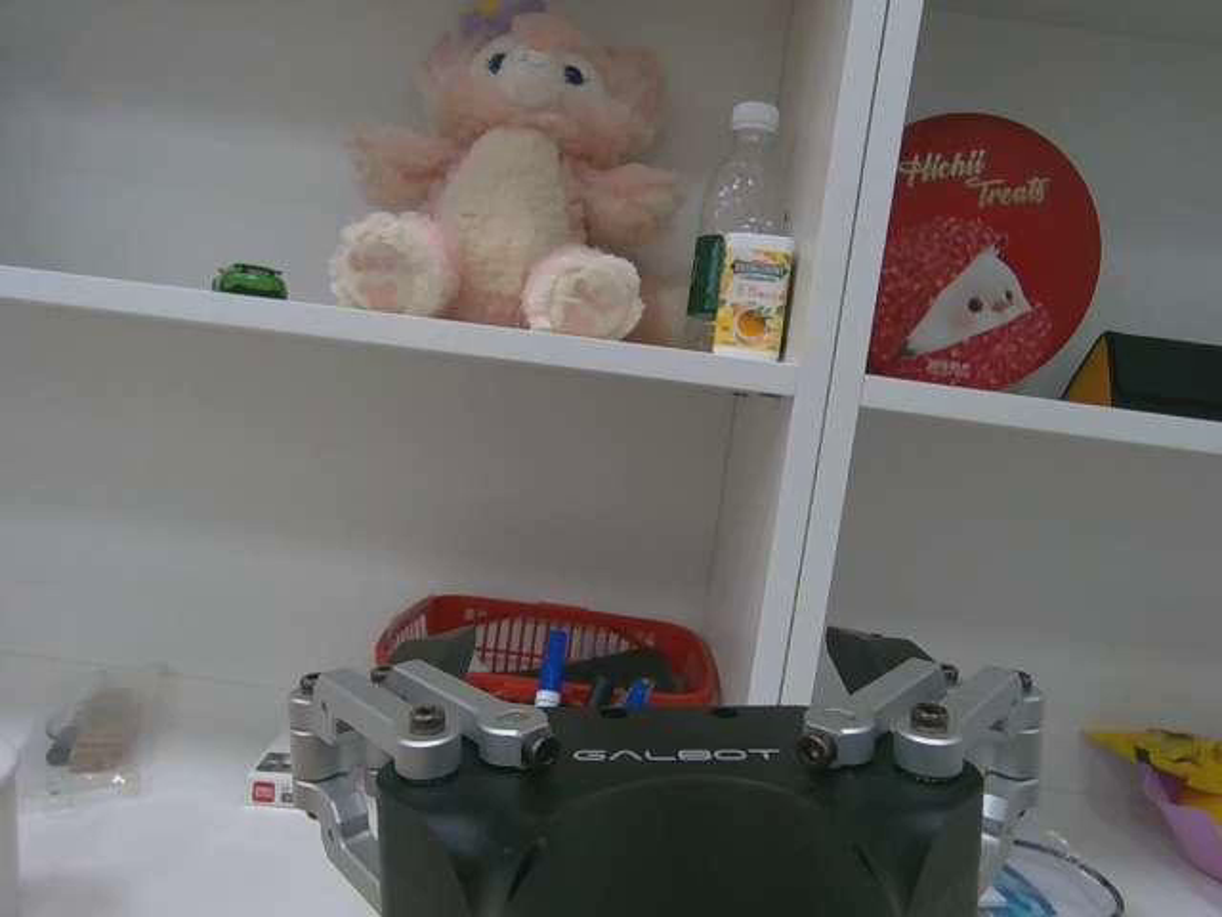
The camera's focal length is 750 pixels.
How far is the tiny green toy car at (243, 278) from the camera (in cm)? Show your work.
Physical size ~ 4.4 cm
Opposite edges: (215, 275), (285, 283)
Size in pixels = sqrt((285 - 215)**2 + (283 - 275)**2) = 70 px
Depth = focal length * physical size / size in pixels = 750 * 4.4 / 70 = 47.1 cm
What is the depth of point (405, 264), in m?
0.457
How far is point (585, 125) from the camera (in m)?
0.556
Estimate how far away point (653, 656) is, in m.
0.663
